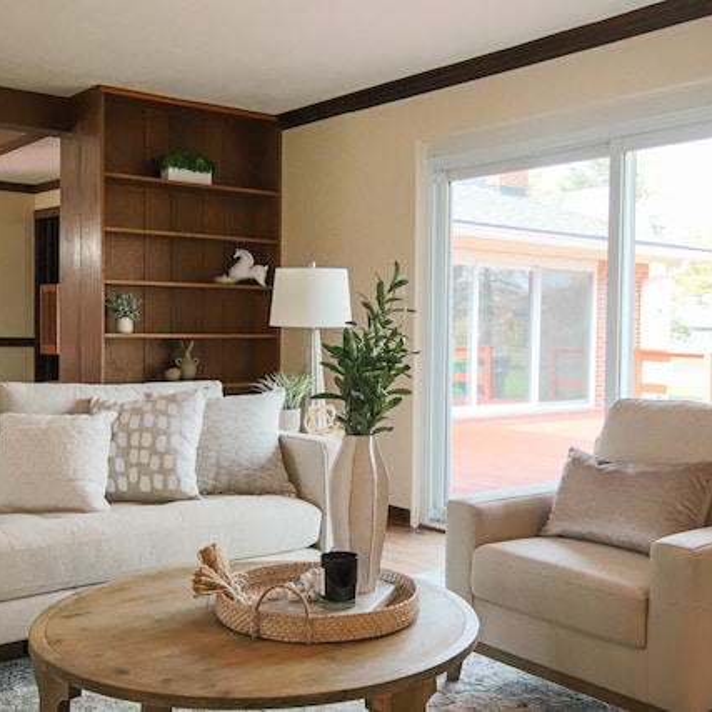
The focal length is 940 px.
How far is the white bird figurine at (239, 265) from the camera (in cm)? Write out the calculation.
Edges: (214, 279), (267, 278)
Physical span ≈ 35.0 cm
Apparent span = sqrt((267 - 214)^2 + (279 - 278)^2) = 53 px
Distance from the camera = focal length * physical span / apparent span = 940 * 35.0 / 53 = 620.8 cm
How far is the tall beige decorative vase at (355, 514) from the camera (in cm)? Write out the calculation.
Edges: (359, 436), (359, 594)
Physical span ≈ 38.1 cm
Apparent span = 594 - 436 = 158 px
Distance from the camera = focal length * physical span / apparent span = 940 * 38.1 / 158 = 226.7 cm
